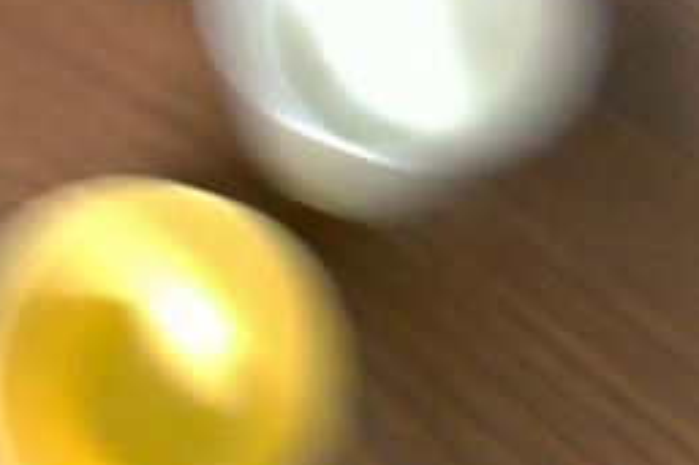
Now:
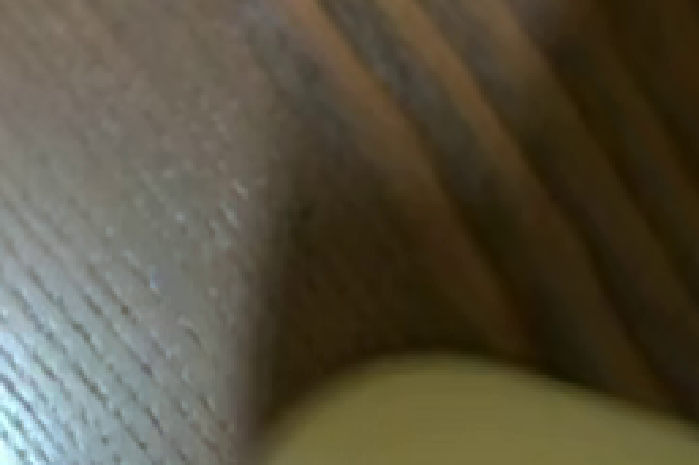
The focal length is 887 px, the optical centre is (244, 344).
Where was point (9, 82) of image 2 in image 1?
out of view
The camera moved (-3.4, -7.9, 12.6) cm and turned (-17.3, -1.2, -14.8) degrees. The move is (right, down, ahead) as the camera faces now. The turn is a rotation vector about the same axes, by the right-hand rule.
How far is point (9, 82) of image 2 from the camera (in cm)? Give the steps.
Match in image 1: out of view, so can't triangulate
Depth ≈ 12.3 cm
